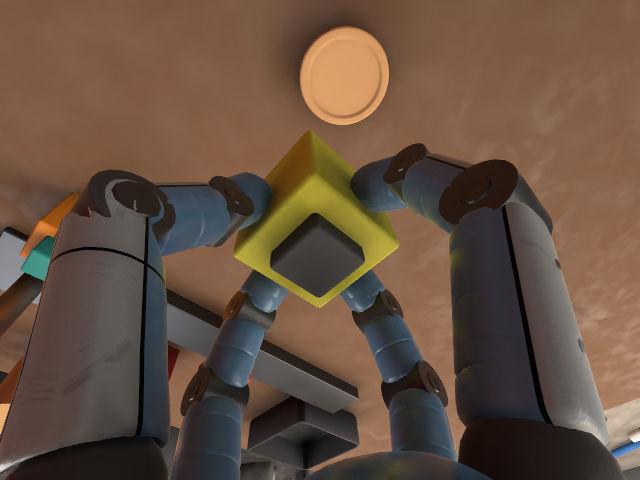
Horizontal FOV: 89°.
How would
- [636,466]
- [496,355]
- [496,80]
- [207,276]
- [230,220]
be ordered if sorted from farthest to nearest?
[636,466] > [207,276] > [496,80] > [230,220] > [496,355]

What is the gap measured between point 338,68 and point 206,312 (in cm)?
31.0

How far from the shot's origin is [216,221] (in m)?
0.089

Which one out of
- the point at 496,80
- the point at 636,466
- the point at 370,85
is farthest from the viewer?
the point at 636,466

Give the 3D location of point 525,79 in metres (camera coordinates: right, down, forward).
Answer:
(0.166, -0.130, 0.264)

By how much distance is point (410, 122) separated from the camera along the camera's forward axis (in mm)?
280

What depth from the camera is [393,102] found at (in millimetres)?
270

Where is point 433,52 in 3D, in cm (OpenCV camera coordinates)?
(8.7, -14.3, 24.9)

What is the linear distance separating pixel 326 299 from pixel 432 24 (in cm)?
22.4

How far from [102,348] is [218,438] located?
0.069m

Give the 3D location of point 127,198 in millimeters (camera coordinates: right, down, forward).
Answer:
(-39, -8, 66)

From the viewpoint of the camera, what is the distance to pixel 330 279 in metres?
0.118

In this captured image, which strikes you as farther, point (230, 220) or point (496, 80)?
point (496, 80)

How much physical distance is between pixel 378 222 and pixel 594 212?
353 millimetres

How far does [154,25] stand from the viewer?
9.10 inches

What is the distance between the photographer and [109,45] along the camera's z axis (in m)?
0.237

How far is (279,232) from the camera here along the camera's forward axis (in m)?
0.114

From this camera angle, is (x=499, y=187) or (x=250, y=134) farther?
(x=250, y=134)

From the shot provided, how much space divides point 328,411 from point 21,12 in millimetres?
577

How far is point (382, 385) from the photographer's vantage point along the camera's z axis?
4.94 inches

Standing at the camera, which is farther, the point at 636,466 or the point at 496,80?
the point at 636,466

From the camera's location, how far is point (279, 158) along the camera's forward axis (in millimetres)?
294

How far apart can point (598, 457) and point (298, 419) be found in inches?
20.45
